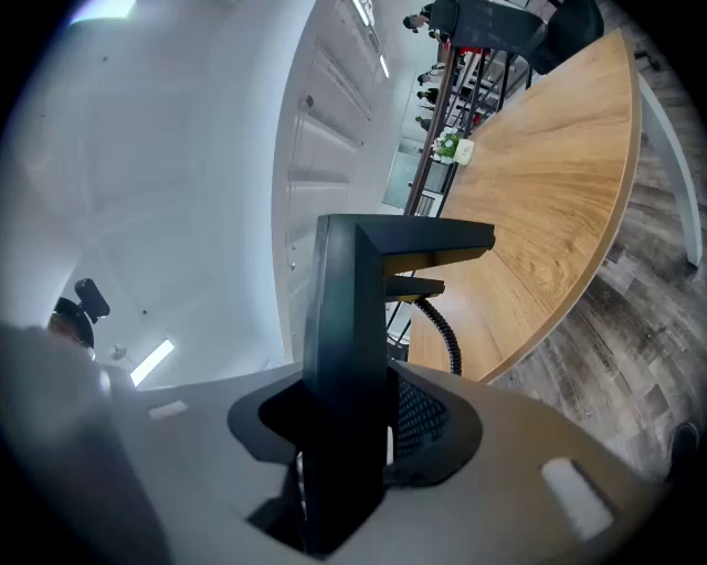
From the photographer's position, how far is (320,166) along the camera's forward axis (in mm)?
3727

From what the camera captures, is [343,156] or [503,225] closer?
[503,225]

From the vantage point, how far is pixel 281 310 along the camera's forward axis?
2.31 m

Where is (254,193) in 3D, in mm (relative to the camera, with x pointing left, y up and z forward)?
(1019, 911, 1437)

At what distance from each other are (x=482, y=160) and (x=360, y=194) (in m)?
5.53

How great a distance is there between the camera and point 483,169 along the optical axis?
0.44 m

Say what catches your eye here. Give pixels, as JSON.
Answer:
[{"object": "springy coiled cord", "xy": [443, 328]}]

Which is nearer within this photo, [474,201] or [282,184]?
[474,201]

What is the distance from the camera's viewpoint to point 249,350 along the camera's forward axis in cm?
283.3

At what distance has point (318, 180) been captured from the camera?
3913mm

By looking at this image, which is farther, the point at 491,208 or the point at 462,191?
the point at 462,191

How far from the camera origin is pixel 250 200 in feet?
4.91

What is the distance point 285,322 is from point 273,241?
4.727 ft

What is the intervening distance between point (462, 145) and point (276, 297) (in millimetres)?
2341

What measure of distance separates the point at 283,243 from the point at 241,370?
2585 mm

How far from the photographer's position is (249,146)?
1.18 meters

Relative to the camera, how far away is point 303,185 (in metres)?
3.47

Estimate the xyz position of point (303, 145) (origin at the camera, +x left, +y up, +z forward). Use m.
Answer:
(1.088, 2.937, 2.876)
